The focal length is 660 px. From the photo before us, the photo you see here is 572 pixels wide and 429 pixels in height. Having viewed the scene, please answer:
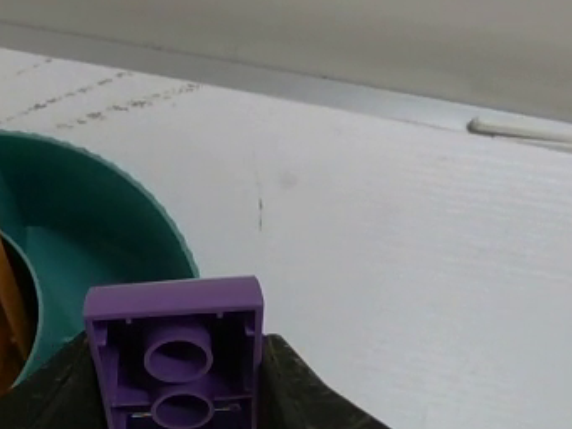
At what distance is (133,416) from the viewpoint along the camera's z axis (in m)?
0.137

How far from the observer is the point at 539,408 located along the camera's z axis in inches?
11.40

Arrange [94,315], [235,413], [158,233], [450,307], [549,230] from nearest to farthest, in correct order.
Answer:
[94,315] → [235,413] → [158,233] → [450,307] → [549,230]

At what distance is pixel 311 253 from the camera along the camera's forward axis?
0.311m

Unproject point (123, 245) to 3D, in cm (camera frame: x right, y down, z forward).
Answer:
(-6.7, 1.3, 26.4)

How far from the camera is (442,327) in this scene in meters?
0.302

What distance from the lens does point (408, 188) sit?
13.11 inches

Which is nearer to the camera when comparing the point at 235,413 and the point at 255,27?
the point at 235,413

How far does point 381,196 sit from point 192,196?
0.092 m

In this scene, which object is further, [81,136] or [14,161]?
[81,136]

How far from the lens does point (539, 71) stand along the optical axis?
37.7cm

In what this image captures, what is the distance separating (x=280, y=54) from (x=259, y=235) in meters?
0.120

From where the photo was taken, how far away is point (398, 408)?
0.926 feet

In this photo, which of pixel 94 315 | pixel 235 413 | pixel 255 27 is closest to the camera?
pixel 94 315

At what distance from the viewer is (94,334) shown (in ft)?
0.401

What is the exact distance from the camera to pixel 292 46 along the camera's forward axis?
1.237ft

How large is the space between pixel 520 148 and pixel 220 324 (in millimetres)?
261

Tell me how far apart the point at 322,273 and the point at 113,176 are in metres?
0.124

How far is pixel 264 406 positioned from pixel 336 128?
0.793ft

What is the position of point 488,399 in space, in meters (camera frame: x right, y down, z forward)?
(0.087, 0.080, 0.289)

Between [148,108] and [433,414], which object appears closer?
[433,414]

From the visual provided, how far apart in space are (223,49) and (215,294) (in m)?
0.277

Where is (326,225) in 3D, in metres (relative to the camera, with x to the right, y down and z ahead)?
(0.018, 0.006, 0.318)
